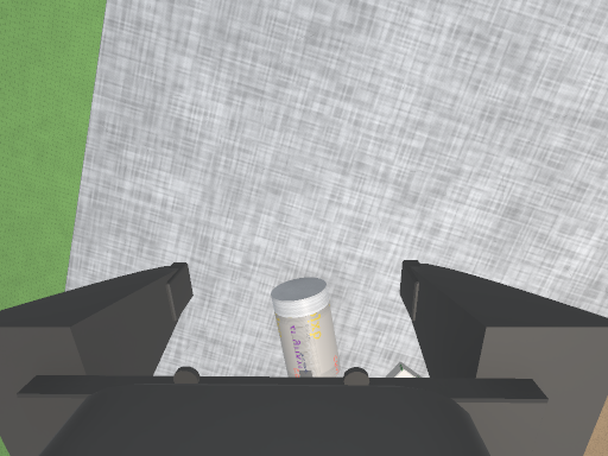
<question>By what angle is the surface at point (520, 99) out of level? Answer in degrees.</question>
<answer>0 degrees.</answer>
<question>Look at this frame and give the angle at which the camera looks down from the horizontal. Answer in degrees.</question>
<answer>78 degrees.</answer>
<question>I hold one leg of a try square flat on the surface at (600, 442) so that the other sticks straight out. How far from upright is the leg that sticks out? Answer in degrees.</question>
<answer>0 degrees.</answer>
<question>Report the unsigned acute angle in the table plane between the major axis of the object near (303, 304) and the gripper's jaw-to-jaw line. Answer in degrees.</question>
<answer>81 degrees.</answer>
